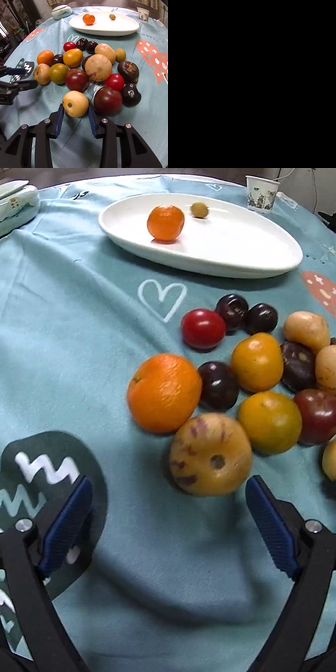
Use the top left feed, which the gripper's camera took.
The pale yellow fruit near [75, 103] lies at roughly 10 cm from the camera.
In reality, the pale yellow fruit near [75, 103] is 4 cm wide.
